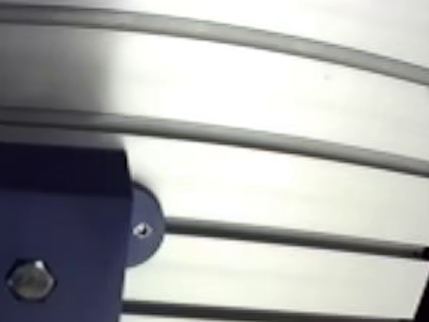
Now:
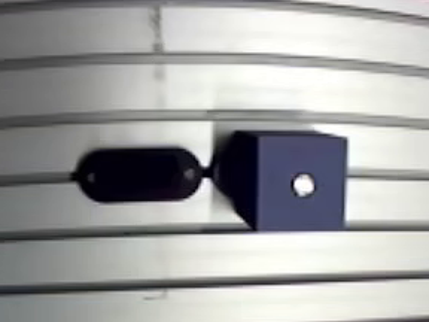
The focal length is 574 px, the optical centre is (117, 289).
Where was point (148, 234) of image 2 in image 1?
out of view
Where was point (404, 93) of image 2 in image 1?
[319, 94]
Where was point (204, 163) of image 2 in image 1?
out of view
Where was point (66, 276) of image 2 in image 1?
out of view
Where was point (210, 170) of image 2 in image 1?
out of view
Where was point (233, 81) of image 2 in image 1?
out of view
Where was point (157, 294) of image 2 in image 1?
out of view
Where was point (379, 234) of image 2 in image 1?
out of view
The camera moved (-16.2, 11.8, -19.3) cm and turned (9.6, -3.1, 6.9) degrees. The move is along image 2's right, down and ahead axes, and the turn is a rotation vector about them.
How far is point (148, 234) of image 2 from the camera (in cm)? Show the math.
In image 1: out of view, so can't triangulate
Depth ≈ 50.0 cm
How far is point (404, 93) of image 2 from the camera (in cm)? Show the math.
In image 1: (319, 94)
Lens distortion: too large to triangulate
Depth ≈ 45.8 cm
